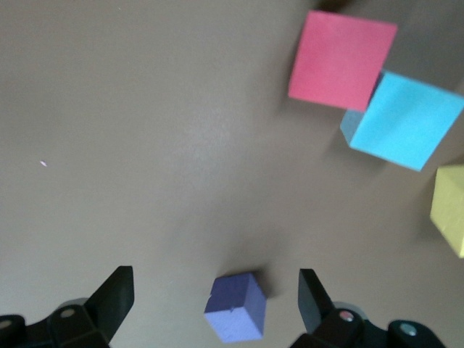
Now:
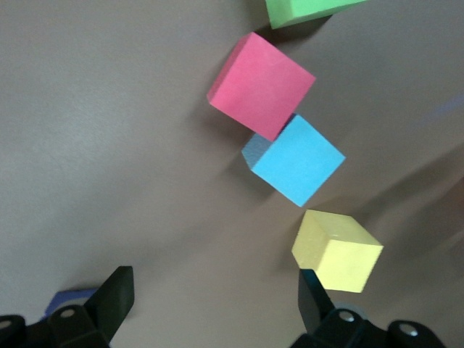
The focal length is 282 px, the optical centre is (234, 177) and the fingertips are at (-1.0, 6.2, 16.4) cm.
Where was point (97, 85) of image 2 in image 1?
[197, 109]
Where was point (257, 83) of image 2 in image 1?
[329, 60]
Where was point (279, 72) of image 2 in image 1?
[350, 38]
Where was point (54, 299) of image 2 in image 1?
[214, 284]
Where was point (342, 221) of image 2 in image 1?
out of view
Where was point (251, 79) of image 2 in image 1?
[322, 57]
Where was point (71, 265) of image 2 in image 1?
[219, 257]
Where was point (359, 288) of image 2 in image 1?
out of view
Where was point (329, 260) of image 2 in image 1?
out of view
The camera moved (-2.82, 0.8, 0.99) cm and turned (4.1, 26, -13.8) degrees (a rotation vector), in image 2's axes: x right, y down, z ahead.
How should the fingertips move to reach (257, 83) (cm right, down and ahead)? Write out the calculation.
In image 1: (329, 60)
Lens distortion: small
Corrected for the turn = (329, 60) rotated by (-4.1, -26, 13.8) degrees = (219, 98)
Disparity in x = 219 - 257 = -38 px
Pixels from centre = 219 - 234 = -15 px
Depth = (focal length * move right - pixels from centre * move ahead) / disparity = (282 * (-2.82) - (-15) * 0.99) / (-38) = (-795.24 - (-14.85)) / (-38) = -780.39 / (-38) = 20.5 cm
Right of the camera = (x - centre x) * depth / focal length = (257 - 234) * 20.5 / 282 = 1.7 cm
Down from the camera = (y - centre y) * depth / focal length = (83 - 177) * 20.5 / 282 = -6.8 cm
Offset = (right, down, depth) - fingertips = (1.7, -6.8, 20.5) - (-1.0, 6.2, 16.4) = (2.7, -13.0, 4.1) cm
Between the fingers? no
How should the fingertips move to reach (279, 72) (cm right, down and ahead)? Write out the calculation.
In image 1: (350, 38)
Lens distortion: small
Corrected for the turn = (350, 38) rotated by (-4.1, -26, 13.8) degrees = (239, 87)
Disparity in x = 239 - 279 = -40 px
Pixels from centre = 239 - 234 = 5 px
Depth = (focal length * move right - pixels from centre * move ahead) / disparity = (282 * (-2.82) - 5 * 0.99) / (-40) = (-795.24 - 4.95) / (-40) = -800.19 / (-40) = 20.0 cm
Right of the camera = (x - centre x) * depth / focal length = (279 - 234) * 20.0 / 282 = 3.2 cm
Down from the camera = (y - centre y) * depth / focal length = (72 - 177) * 20.0 / 282 = -7.4 cm
Offset = (right, down, depth) - fingertips = (3.2, -7.4, 20.0) - (-1.0, 6.2, 16.4) = (4.2, -13.6, 3.6) cm
Between the fingers? no
